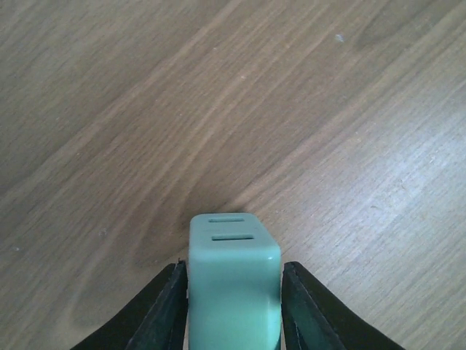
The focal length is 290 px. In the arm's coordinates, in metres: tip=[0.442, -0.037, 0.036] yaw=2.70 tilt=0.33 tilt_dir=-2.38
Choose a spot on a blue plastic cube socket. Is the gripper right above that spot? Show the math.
Blue plastic cube socket: at (235, 266)
Spot straight below the gripper: (234, 280)
Offset right in the image ≈ -0.002 m
Offset up in the image ≈ 0.013 m
Image right, in the arm's axes = (cos(yaw), sin(yaw)) = (cos(2.70), sin(2.70)) = (-0.904, 0.427)
Image up, in the arm's axes = (-sin(yaw), cos(yaw)) = (-0.427, -0.904)
Move = offset right × image right + offset up × image up = -0.002 × (-0.904, 0.427) + 0.013 × (-0.427, -0.904) = (-0.004, -0.013) m
New position = tip + move = (0.442, -0.037) + (-0.004, -0.013) = (0.438, -0.050) m
Length of the move = √((-0.004)² + (-0.013)²) = 0.014 m
Lined up (within 0.02 m)? 0.014 < 0.02, so yes
